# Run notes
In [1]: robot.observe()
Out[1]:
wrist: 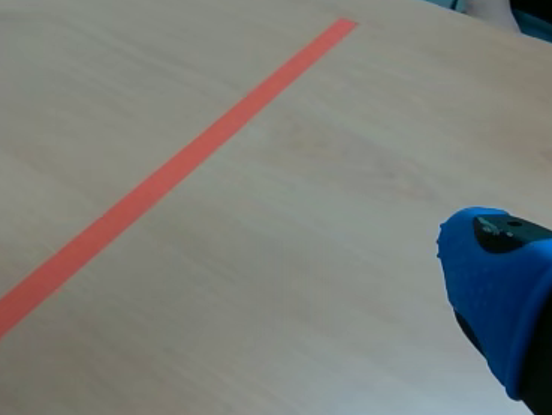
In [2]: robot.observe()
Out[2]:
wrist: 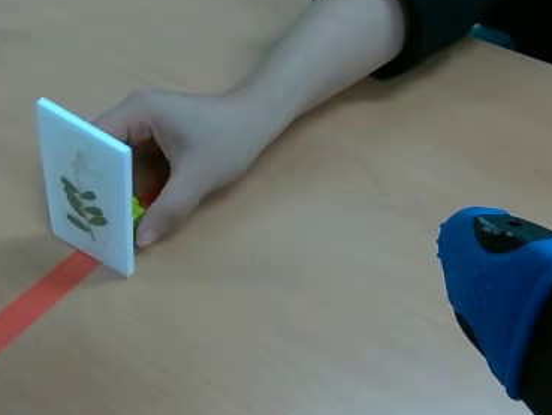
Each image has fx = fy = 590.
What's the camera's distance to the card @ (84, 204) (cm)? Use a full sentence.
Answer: The scene depth at the card @ (84, 204) is 32.9 centimetres.
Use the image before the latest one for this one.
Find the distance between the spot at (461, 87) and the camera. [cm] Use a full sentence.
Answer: Measured from the camera, the spot at (461, 87) is 50.9 centimetres away.
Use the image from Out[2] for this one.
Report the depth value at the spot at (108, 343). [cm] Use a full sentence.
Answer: The camera is separated from the spot at (108, 343) by 32.0 centimetres.
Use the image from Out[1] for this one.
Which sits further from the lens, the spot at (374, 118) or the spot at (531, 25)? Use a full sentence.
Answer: Of the pair the spot at (531, 25) and the spot at (374, 118), the one farther out is the spot at (531, 25).
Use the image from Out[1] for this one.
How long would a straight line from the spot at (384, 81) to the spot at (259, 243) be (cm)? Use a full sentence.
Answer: Measured in 3D, the distance from the spot at (384, 81) to the spot at (259, 243) is 21.6 centimetres.
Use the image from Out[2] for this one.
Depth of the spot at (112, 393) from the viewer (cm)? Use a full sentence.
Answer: The distance between the camera and the spot at (112, 393) comes out to 30.0 centimetres.
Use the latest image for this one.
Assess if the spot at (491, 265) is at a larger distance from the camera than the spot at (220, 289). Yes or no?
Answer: no
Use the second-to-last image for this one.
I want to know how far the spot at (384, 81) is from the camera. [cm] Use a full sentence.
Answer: The depth of the spot at (384, 81) is 50.7 centimetres.
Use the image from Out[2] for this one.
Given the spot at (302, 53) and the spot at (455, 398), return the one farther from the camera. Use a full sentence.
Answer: For the spot at (302, 53) versus the spot at (455, 398), the deeper object is the spot at (302, 53).
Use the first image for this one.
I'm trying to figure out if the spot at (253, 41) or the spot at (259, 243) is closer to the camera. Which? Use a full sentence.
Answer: Of the spot at (259, 243) and the spot at (253, 41), the one nearer the lens is the spot at (259, 243).
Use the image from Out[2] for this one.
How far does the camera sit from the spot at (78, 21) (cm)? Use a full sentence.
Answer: The distance from the camera to the spot at (78, 21) is 56.3 centimetres.
